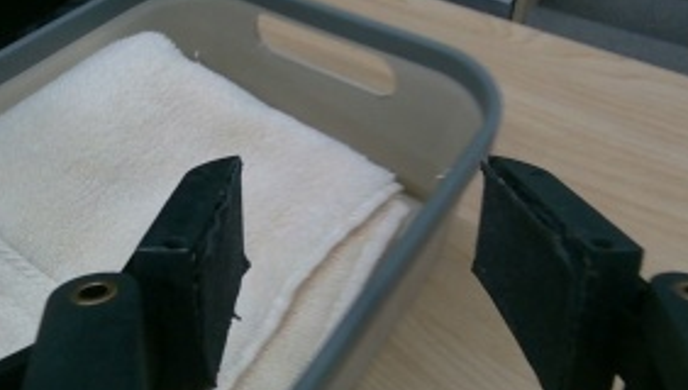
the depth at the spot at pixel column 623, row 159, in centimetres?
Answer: 29.0 cm.
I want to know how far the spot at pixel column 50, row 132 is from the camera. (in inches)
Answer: 8.1 in.
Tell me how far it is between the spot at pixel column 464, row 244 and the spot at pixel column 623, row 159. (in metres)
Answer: 0.107 m.
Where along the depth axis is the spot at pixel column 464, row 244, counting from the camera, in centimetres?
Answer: 25.7 cm.
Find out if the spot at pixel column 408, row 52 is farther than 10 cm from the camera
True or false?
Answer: True.
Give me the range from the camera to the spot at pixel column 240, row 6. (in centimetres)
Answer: 26.0 cm.
